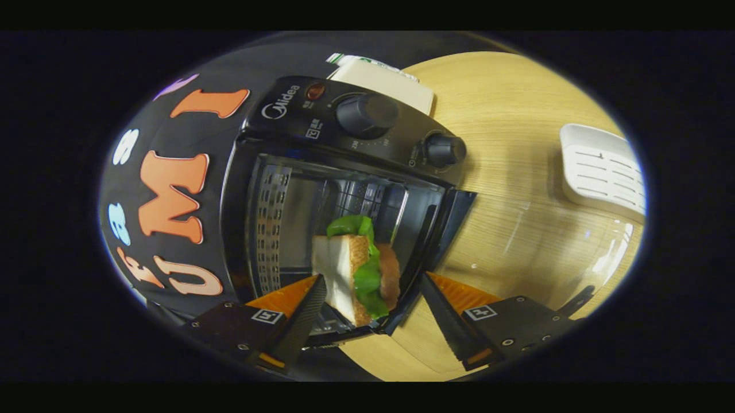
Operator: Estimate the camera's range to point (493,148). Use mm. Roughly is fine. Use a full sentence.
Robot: The estimated depth of point (493,148) from the camera is 155 mm.
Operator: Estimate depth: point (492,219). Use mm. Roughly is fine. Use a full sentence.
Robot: From the lens, point (492,219) is about 154 mm away.
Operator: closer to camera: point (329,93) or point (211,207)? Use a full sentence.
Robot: Comparing point (329,93) with point (211,207), the nearer to the camera is point (329,93).
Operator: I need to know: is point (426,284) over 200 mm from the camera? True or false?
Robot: false
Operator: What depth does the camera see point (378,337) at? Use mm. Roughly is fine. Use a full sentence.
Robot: Relative to the camera, point (378,337) sits at a depth of 254 mm.
